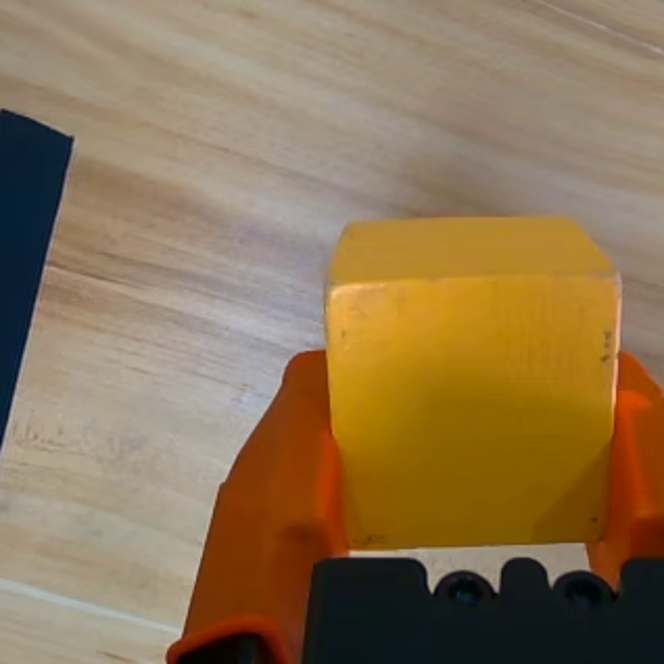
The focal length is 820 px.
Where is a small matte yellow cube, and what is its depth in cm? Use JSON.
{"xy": [475, 328], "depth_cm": 10.7}
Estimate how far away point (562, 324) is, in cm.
10.7
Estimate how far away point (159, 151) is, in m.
0.213
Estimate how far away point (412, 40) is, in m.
0.208
